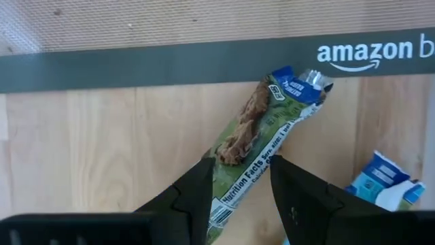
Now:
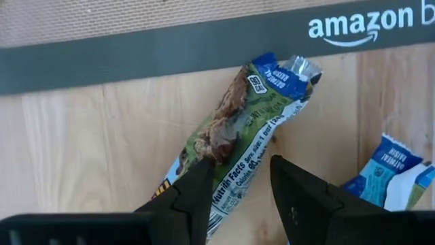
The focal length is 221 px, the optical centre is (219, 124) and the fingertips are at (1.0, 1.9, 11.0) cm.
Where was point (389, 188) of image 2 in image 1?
[377, 200]
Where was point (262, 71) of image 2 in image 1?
[281, 82]
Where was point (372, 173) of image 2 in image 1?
[362, 184]
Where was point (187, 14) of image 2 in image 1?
[212, 33]
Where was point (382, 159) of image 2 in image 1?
[372, 173]
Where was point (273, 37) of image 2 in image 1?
[287, 57]
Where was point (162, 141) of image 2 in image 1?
[182, 141]
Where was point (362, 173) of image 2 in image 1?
[353, 184]
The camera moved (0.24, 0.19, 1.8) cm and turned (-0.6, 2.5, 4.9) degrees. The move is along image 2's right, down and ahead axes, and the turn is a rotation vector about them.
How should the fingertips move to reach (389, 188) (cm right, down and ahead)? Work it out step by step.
Same point in image 1: (377, 200)
Lens distortion: small
Corrected for the turn = (377, 200) rotated by (0.6, -2.5, -4.9) degrees = (368, 182)
Shift in x = 368 − 389 = -21 px
Pixels from centre = 368 − 219 = 149 px
Depth = (focal length × move right − pixels from centre × move ahead) / shift = (221 × 0.24 − 149 × 1.8) / (-21) = (53.04 − 268.2) / (-21) = -215.16 / (-21) = 10.2 cm
Right of the camera ≈ 8.0 cm
Down from the camera ≈ 3.0 cm
Offset = (right, down, depth) − fingertips = (8.0, 3.0, 10.2) − (1.0, 1.9, 11.0) = (7.0, 1.1, -0.8) cm
Between the fingers? no
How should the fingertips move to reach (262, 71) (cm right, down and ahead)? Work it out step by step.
Same point in image 1: (281, 82)
Lens distortion: small
Corrected for the turn = (281, 82) rotated by (0.6, -2.5, -4.9) degrees = (267, 75)
Shift in x = 267 − 262 = 5 px, too small to triangulate
Depth by eye ≈ 10.4 cm
Right of the camera = (x − centre x) × depth / focal length = (262 − 219) × 10.4 / 221 = 2.0 cm
Down from the camera = (y − centre y) × depth / focal length = (71 − 124) × 10.4 / 221 = -2.5 cm
Offset = (right, down, depth) − fingertips = (2.0, -2.5, 10.4) − (1.0, 1.9, 11.0) = (1.0, -4.4, -0.6) cm
Between the fingers? no
